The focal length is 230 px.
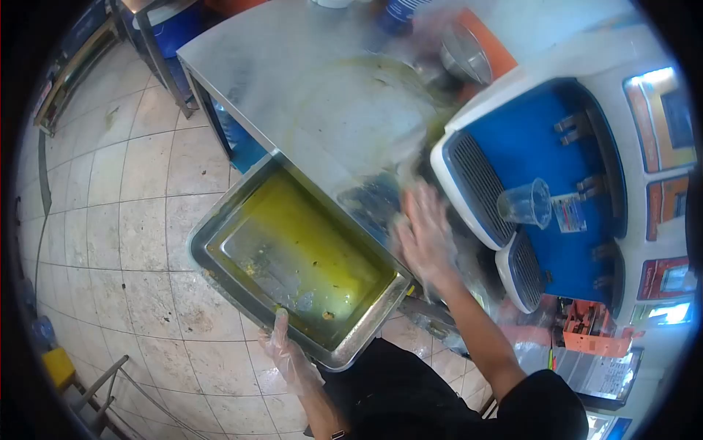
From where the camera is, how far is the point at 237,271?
355 millimetres

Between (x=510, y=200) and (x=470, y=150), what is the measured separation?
13.8cm

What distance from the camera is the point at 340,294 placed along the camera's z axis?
43.6 centimetres

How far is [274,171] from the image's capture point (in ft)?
1.320

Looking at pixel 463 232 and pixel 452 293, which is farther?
pixel 463 232

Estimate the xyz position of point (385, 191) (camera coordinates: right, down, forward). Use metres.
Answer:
(0.046, -0.052, 0.399)

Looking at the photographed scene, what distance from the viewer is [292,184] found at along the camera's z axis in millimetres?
417

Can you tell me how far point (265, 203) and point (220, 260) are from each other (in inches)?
5.37

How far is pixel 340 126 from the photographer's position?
1.248 ft

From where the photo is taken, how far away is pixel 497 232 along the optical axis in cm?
38.9

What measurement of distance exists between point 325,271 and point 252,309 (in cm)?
15.9

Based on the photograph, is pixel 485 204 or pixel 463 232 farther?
pixel 463 232

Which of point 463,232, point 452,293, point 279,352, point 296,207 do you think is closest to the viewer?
point 279,352

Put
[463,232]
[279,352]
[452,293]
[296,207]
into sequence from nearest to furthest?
[279,352]
[452,293]
[296,207]
[463,232]

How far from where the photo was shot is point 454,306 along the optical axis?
13.77 inches

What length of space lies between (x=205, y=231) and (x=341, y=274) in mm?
271

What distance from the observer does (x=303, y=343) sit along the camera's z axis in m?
0.380

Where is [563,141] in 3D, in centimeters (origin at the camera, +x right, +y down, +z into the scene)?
(30.2, -11.7, 21.3)

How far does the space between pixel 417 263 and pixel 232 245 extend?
12.93 inches

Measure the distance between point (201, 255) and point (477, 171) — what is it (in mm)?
523

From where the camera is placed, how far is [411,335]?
4.195 feet

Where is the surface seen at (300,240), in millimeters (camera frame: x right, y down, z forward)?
(-112, 36, 414)
